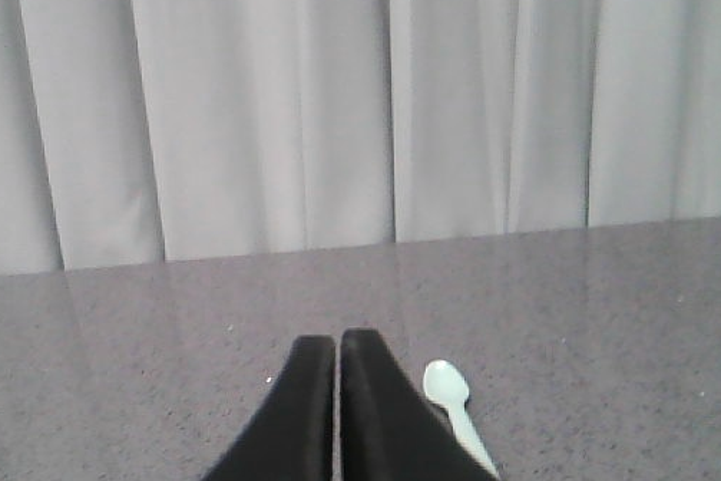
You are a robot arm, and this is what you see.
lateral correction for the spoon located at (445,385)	Right.
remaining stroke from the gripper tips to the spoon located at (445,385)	13.5 in.
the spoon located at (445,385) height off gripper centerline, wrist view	9.9 in down.
